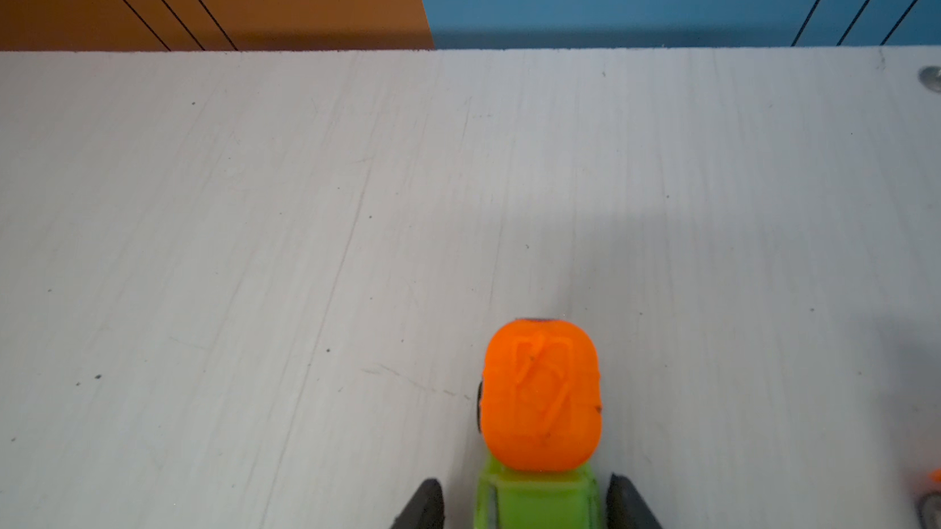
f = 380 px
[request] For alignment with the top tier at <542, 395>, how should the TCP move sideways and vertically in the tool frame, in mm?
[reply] Just 5 mm to the right and 34 mm up.
